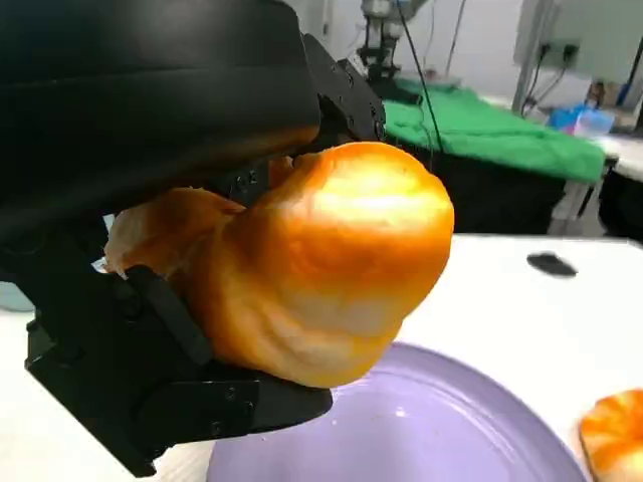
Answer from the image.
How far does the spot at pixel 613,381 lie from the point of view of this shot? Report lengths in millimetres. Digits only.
329
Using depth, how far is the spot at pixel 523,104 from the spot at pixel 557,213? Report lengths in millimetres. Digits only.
624
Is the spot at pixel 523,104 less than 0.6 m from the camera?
nope
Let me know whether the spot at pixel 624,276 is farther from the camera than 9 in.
yep
